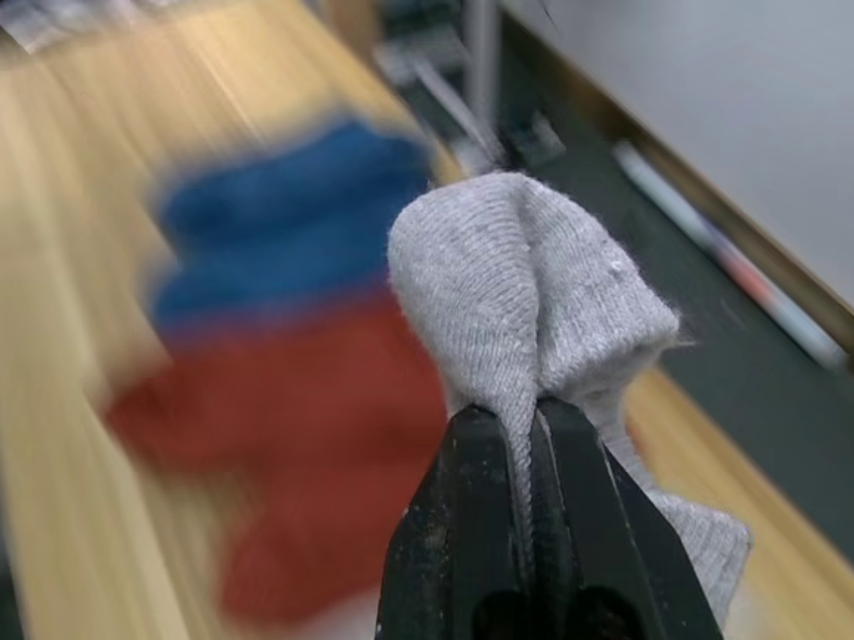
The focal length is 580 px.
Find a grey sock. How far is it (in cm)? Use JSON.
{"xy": [527, 303], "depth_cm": 9.3}
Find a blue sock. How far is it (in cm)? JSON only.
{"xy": [255, 199], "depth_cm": 32.4}
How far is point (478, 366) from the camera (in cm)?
9.1
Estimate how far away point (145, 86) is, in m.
0.39
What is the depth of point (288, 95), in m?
0.39
